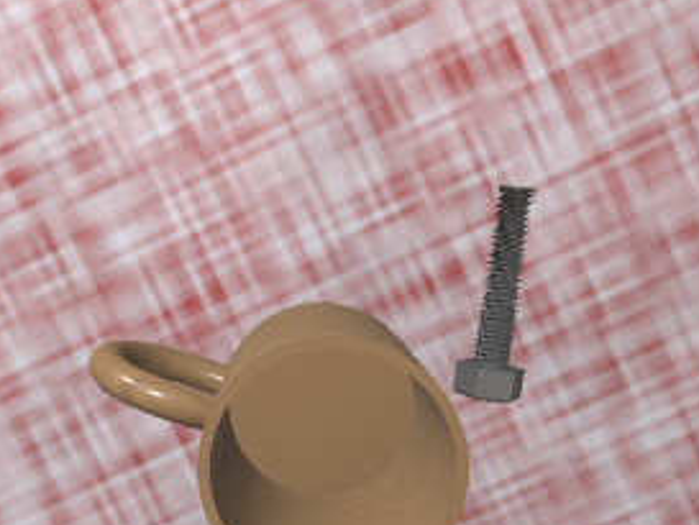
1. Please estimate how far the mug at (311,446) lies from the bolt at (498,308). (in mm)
Around 74 mm.
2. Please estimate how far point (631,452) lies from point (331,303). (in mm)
Around 110 mm.
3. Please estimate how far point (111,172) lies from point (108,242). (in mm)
Around 22 mm.
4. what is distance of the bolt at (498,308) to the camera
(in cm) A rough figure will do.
The depth is 29 cm.
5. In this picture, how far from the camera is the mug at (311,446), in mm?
301 mm from the camera.
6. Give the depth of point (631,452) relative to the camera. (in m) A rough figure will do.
0.31 m from the camera.
